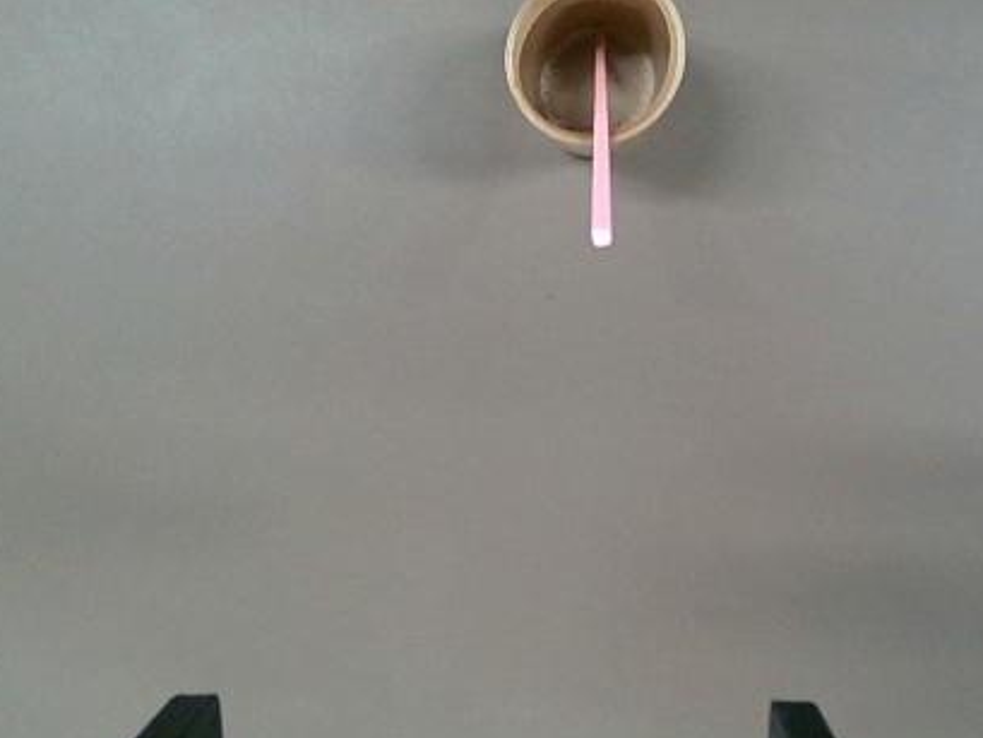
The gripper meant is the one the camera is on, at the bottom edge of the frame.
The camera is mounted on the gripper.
Relative to the gripper's fingertips, the pink chopstick is positioned 3.1 cm to the right, 18.4 cm up and 33.7 cm forward.
Relative to the gripper's fingertips, the tan cup is positioned 3.9 cm to the right, 21.2 cm up and 31.8 cm forward.
